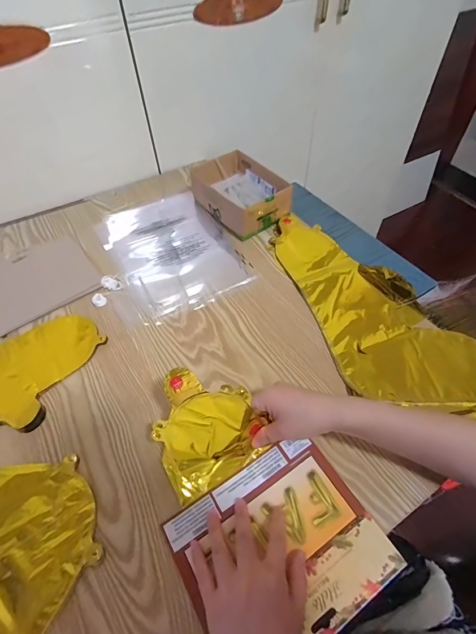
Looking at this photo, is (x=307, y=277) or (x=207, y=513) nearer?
(x=207, y=513)

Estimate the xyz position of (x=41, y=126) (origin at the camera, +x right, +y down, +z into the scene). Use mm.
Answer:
(-373, -361, 636)

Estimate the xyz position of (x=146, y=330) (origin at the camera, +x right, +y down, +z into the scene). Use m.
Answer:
(-0.144, 0.021, 0.529)

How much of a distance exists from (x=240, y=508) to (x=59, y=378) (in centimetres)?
30.5

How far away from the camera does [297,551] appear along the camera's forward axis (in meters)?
0.335

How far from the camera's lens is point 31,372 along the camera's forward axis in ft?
1.576

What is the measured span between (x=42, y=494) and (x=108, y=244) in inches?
17.24

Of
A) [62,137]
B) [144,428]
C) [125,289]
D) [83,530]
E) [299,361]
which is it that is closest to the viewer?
[83,530]

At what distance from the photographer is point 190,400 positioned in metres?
0.393

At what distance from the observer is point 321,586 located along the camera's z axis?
12.83 inches

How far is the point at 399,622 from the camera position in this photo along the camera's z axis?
415 millimetres

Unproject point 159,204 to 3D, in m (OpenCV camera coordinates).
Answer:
(-0.172, -0.245, 0.731)

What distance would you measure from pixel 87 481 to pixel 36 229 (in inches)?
21.20

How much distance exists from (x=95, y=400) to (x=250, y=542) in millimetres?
267

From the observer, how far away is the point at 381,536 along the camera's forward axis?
348mm

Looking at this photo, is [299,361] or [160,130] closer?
[299,361]

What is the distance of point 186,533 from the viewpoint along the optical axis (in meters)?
0.358

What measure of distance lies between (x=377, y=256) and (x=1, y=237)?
29.70 inches

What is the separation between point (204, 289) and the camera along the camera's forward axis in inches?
22.68

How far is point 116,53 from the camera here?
63.4 centimetres

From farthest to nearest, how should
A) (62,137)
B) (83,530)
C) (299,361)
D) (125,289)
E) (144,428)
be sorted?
(62,137)
(125,289)
(299,361)
(144,428)
(83,530)

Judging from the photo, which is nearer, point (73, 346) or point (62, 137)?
point (73, 346)

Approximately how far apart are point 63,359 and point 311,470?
14.89 inches
